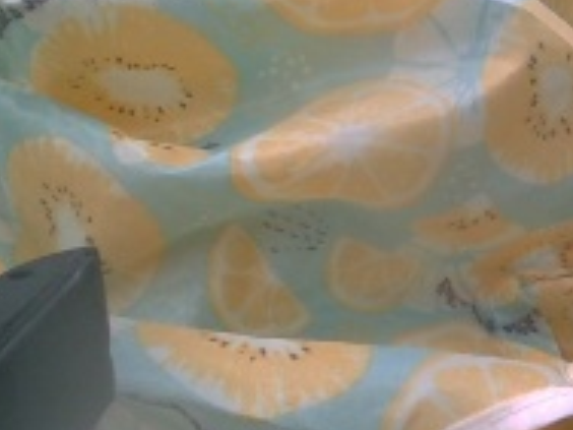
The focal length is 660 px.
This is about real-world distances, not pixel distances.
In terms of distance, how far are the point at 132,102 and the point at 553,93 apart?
0.358 ft

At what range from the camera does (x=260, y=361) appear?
132 millimetres

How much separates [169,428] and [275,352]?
2.6 centimetres

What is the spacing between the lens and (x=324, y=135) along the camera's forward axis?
0.531 feet

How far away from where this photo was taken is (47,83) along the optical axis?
16.3 cm

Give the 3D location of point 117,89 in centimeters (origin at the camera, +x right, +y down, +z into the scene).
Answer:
(-4.0, -3.0, 16.5)

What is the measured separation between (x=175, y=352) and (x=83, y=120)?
6.4 centimetres

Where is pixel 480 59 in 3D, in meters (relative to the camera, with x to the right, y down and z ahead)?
(0.050, -0.040, 0.165)

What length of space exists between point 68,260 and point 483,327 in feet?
0.454

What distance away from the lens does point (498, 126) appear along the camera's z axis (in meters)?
0.169

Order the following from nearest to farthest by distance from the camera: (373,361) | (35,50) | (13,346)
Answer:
1. (13,346)
2. (373,361)
3. (35,50)

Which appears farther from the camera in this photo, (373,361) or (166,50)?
(166,50)

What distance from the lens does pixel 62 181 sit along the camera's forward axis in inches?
6.41

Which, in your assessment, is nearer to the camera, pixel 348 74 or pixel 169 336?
pixel 169 336

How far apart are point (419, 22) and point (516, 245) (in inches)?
2.80

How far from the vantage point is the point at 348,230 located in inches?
6.87

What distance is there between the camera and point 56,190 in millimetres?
164

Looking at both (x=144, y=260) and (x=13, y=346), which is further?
(x=144, y=260)

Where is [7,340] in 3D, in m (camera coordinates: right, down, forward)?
(-0.028, 0.013, 0.072)

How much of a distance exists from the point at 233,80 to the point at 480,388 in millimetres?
93

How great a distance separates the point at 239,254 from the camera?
17.2 cm

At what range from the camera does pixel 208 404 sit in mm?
128

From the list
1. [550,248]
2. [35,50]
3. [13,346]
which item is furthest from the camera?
[550,248]
